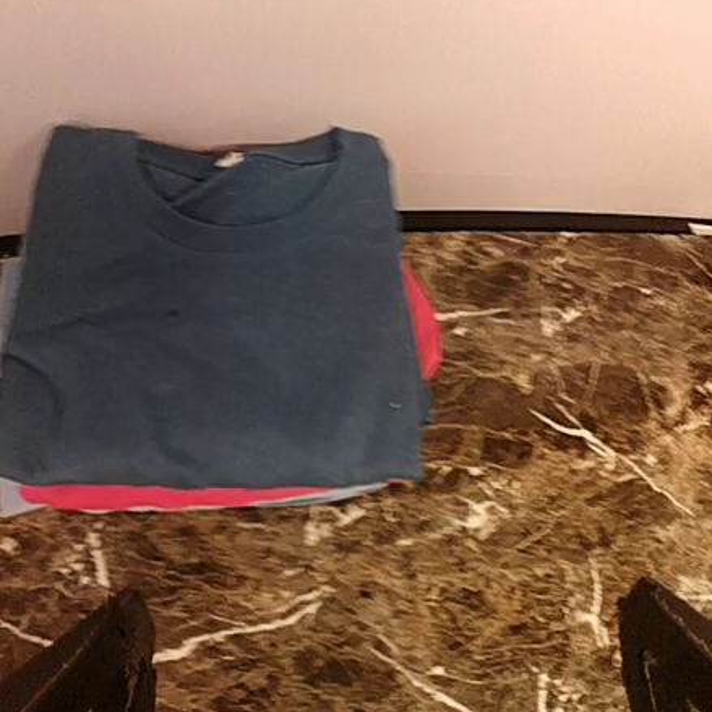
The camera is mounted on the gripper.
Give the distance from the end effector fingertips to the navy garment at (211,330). roughly 24.4 centimeters
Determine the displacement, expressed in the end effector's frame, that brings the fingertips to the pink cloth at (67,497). The hand-frame displacement from the fingertips to the pink cloth at (67,497) is 18.0 centimeters to the left, 11.4 centimeters down and 15.0 centimeters forward.
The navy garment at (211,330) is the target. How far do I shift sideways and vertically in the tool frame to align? It's 9.8 centimeters to the left and 4.0 centimeters down.
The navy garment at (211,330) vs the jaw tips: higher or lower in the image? The navy garment at (211,330) is higher in the image.
